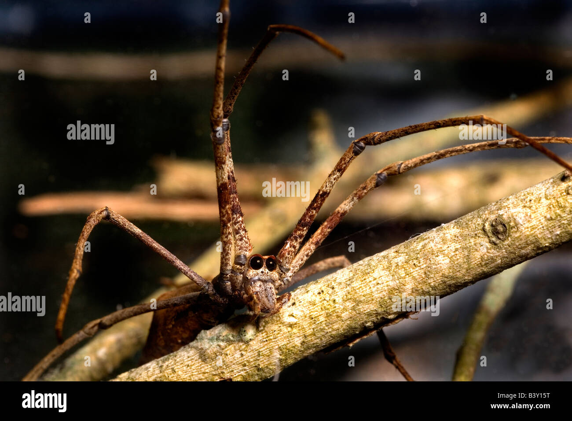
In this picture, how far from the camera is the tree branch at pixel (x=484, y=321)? Approximately 6.7 cm.
